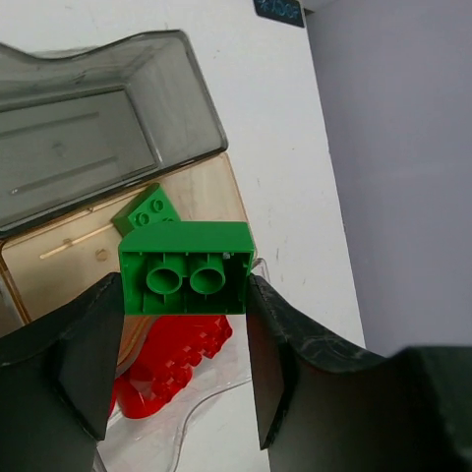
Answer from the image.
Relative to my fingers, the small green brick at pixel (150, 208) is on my left.
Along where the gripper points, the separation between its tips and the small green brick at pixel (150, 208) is 10.3 cm.
